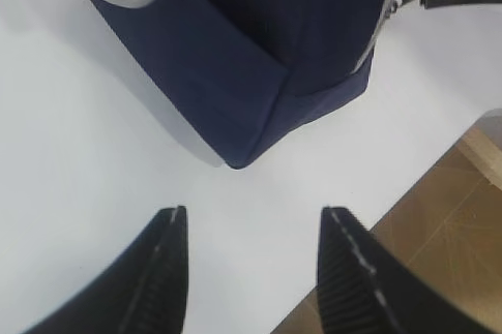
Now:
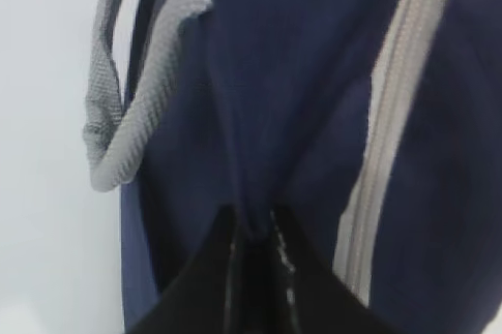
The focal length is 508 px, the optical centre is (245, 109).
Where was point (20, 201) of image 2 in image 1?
out of view
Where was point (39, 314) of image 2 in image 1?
[13, 92]
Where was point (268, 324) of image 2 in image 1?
on the gripper
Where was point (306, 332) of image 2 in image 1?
on the gripper
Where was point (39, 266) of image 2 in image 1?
[7, 63]
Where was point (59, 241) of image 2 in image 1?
[20, 46]
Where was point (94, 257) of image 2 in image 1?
[49, 57]
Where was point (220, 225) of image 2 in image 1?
on the gripper
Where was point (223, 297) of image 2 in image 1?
on the gripper
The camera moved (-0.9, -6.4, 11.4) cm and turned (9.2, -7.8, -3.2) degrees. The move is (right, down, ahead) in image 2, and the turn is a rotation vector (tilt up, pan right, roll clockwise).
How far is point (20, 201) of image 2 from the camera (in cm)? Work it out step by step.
Match in image 1: out of view, so can't triangulate
Depth by eye: about 29.3 cm
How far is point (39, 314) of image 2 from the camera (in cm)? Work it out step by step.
Match in image 1: (13, 92)
Lens distortion: small
Corrected for the turn = (13, 92) rotated by (-9.2, 7.8, 3.2) degrees = (90, 162)
Parallax in y = 162 - 314 = -152 px
Pixels from centre = 162 - 109 = 53 px
Depth = (focal length * move down - pixels from centre * move ahead) / parallax = (508 * (-6.4) - 53 * 11.4) / (-152) = (-3251.2 - 604.2) / (-152) = -3855.4 / (-152) = 25.4 cm
